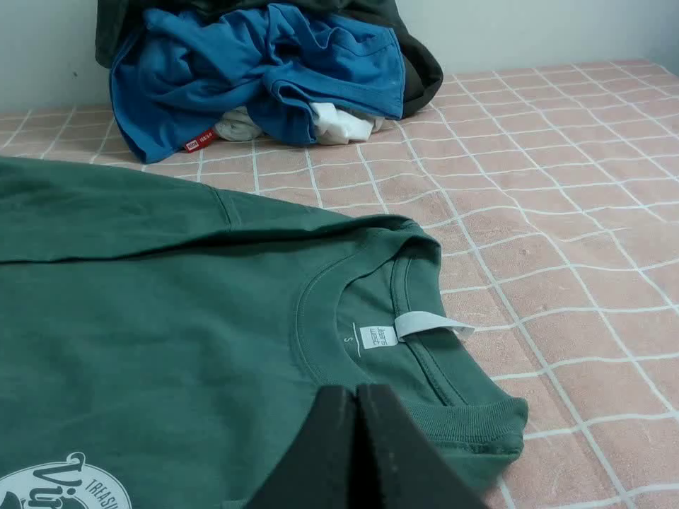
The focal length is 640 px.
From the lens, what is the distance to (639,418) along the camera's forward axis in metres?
0.305

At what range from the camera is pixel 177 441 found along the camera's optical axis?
302 mm

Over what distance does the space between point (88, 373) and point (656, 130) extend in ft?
1.747

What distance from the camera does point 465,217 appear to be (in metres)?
0.475

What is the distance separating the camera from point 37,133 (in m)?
0.646

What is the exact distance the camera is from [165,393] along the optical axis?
0.329 metres

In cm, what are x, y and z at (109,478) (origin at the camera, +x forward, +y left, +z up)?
(28.6, 10.3, -10.0)

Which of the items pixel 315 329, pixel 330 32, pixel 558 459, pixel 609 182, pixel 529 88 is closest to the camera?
pixel 558 459

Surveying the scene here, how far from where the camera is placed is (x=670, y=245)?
434 millimetres

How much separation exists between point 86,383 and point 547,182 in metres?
0.374

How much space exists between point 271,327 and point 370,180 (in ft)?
0.663

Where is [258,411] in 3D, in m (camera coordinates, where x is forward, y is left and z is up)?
(0.314, 0.040, -0.077)

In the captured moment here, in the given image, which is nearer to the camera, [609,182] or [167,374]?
[167,374]

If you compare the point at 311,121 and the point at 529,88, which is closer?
the point at 311,121

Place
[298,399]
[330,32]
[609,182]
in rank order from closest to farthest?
[298,399] → [609,182] → [330,32]

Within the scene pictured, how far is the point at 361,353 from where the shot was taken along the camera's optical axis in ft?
1.141

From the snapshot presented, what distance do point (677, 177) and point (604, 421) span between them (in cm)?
29.7

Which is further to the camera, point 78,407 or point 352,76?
point 352,76

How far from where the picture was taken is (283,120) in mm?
573

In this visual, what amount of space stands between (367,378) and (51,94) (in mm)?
561

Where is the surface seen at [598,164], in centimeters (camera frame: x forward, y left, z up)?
(54.6, -21.8, 7.6)

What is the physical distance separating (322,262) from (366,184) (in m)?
0.121

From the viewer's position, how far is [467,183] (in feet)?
1.710
